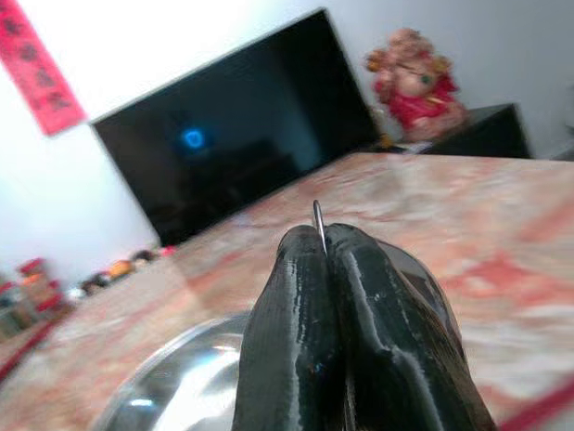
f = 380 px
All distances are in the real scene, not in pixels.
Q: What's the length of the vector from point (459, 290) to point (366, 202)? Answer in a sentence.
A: I get 12.7 inches.
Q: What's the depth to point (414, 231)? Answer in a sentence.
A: The depth is 18.0 inches.
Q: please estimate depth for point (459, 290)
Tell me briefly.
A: Around 12.6 inches.
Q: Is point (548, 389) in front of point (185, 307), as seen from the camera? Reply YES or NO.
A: YES
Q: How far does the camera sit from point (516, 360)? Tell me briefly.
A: Roughly 9.1 inches from the viewpoint.
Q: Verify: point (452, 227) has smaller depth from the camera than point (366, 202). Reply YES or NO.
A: YES
